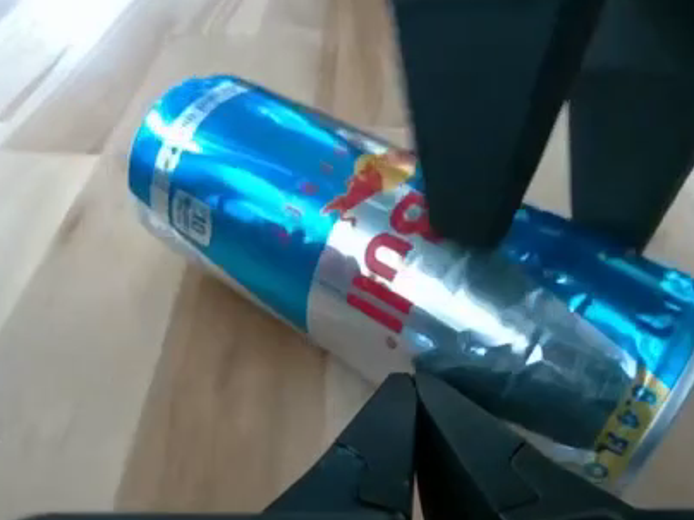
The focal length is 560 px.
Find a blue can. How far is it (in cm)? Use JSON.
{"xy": [557, 325], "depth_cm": 9.7}
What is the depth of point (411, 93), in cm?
8.3
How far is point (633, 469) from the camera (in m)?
0.10
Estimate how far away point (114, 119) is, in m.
0.23
